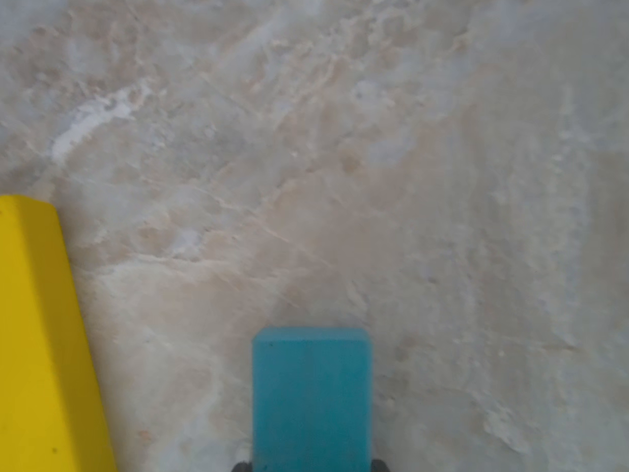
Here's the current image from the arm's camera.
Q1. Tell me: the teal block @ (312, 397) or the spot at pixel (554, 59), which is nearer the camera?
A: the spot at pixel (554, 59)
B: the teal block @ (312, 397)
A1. B: the teal block @ (312, 397)

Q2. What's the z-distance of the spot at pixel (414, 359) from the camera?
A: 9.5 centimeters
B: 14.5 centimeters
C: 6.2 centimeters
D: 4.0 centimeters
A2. A: 9.5 centimeters

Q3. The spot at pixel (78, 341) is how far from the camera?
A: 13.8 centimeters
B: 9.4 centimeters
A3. B: 9.4 centimeters

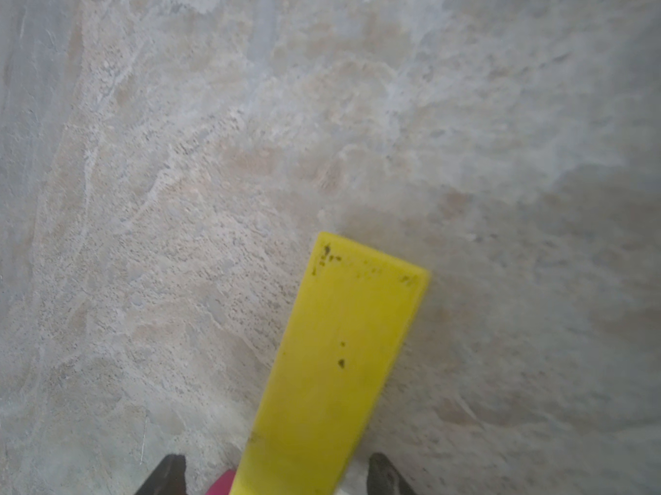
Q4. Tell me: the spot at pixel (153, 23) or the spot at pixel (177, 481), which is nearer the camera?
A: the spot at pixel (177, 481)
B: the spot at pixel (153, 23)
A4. A: the spot at pixel (177, 481)

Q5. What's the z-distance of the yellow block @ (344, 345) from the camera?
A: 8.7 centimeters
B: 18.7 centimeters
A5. A: 8.7 centimeters

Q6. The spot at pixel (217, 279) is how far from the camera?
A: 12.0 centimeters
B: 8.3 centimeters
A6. A: 12.0 centimeters

